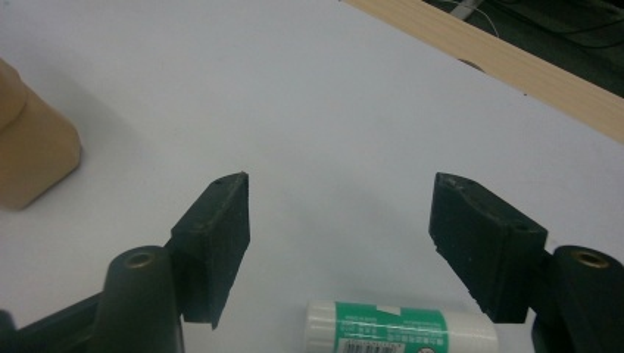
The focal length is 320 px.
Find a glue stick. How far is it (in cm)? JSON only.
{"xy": [348, 327], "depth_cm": 15.6}
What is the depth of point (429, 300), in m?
0.188
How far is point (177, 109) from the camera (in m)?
0.247
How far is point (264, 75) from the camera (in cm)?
27.0
